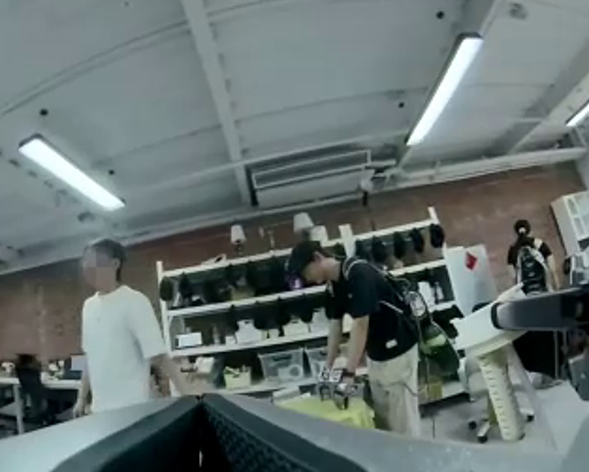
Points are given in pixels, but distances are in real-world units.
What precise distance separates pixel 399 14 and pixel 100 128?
2.429m

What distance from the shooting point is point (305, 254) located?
1695 mm

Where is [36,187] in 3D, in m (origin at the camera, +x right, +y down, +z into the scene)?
(-2.548, -0.553, 2.093)

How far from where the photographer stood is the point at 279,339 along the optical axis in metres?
2.691

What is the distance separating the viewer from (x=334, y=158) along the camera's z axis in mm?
3091

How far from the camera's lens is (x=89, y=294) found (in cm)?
318.6

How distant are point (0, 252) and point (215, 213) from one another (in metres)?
3.565

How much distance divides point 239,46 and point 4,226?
376.1 cm

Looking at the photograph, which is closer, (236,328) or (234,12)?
(234,12)

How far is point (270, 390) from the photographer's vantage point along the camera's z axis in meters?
2.532

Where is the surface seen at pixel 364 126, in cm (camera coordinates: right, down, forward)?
(76.8, -114.2, 304.7)

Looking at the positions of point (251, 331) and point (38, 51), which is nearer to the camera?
point (38, 51)

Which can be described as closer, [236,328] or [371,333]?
[371,333]

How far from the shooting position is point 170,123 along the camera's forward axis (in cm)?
215.7

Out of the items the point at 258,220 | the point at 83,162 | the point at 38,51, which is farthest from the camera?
the point at 258,220

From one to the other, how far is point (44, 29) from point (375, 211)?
3.733 meters

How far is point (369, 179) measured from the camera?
3315 millimetres

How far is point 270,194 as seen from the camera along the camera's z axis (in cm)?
328.4

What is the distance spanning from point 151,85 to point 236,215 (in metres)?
2.049

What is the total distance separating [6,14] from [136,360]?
201.8cm

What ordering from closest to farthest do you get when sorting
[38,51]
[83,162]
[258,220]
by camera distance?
[38,51], [83,162], [258,220]

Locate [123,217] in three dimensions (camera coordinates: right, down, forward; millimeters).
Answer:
(-2320, -287, 3430)

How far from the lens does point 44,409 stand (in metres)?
2.107
